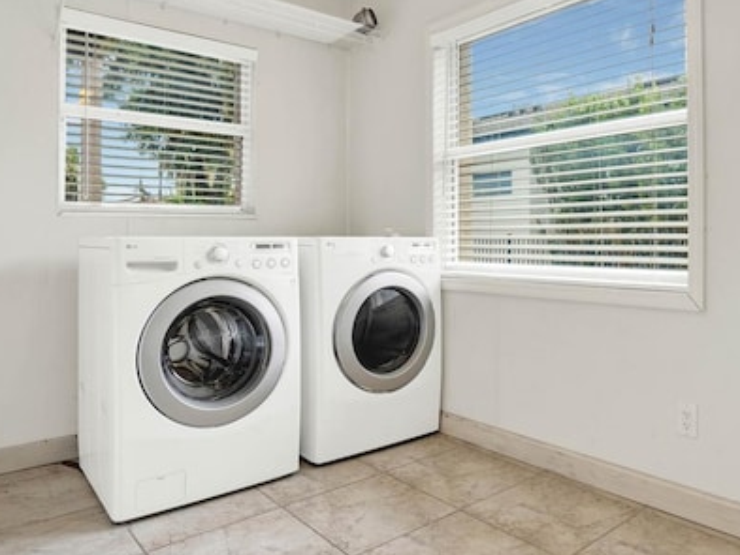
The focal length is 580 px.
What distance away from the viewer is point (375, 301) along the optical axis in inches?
104

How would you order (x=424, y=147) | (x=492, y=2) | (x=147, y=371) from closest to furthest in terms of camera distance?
1. (x=147, y=371)
2. (x=492, y=2)
3. (x=424, y=147)

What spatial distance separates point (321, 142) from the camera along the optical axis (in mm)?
3414

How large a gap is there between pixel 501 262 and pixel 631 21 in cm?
115

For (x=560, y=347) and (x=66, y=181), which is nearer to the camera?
(x=560, y=347)

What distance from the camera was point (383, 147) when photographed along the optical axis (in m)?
3.25

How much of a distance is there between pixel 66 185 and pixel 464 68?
1891mm

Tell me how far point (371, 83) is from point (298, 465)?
2071 millimetres

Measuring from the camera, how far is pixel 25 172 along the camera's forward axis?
2.65 meters

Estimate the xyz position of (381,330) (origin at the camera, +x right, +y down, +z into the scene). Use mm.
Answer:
(63, 236, 2690)

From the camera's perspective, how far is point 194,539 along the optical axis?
2008mm

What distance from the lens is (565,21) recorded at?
230 cm

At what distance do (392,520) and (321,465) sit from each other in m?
0.59

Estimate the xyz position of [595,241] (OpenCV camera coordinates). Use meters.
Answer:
(0.89, -0.14, 2.19)

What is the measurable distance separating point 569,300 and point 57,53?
2395 mm

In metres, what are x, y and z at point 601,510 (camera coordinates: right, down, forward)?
(0.81, 0.82, 1.99)

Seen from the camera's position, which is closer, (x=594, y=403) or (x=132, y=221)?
(x=594, y=403)

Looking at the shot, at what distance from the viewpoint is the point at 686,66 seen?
1.83 meters

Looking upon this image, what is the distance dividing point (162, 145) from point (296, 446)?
1.60 meters

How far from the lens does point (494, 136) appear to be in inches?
105

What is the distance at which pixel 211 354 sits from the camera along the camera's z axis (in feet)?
7.83

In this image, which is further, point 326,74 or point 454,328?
point 326,74

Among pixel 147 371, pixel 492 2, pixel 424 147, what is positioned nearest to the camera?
pixel 147 371
